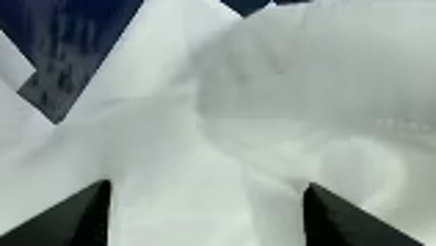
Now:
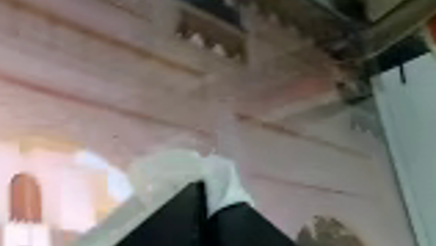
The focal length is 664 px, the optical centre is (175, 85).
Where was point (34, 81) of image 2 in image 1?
out of view
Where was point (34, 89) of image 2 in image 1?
out of view
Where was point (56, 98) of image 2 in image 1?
out of view
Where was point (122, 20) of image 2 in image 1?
out of view
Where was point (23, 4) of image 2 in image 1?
out of view
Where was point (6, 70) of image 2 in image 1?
out of view
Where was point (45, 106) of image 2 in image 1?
out of view
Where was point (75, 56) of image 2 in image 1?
out of view
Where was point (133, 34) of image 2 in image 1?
out of view
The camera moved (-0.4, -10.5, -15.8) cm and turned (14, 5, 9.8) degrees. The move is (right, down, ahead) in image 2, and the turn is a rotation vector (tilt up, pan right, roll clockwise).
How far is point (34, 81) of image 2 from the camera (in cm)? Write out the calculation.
In image 1: out of view, so can't triangulate
Depth by eye: about 59.1 cm
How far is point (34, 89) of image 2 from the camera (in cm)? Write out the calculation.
In image 1: out of view, so can't triangulate
Depth by eye: about 58.7 cm
